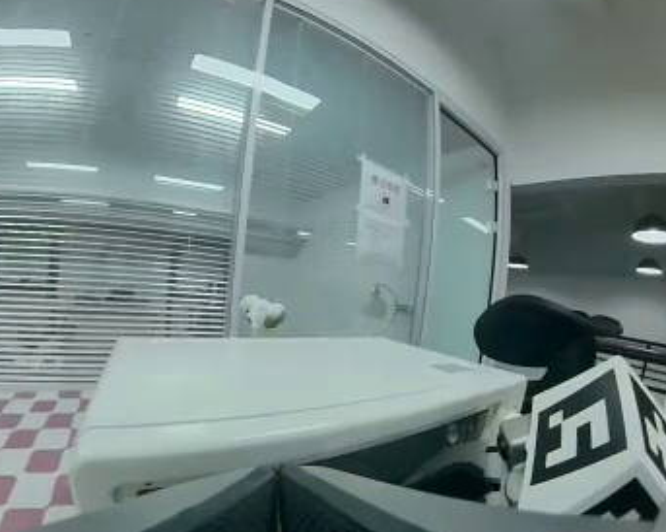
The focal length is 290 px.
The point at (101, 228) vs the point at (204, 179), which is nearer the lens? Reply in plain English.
The point at (101, 228) sits closer.
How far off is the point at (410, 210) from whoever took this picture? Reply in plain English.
I'd estimate 153.8 cm.
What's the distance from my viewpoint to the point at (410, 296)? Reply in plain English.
153.8 cm or so.
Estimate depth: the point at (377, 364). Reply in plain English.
Depth: 30.5 cm.
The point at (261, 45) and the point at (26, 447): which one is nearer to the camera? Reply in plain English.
The point at (26, 447), by the look of it.
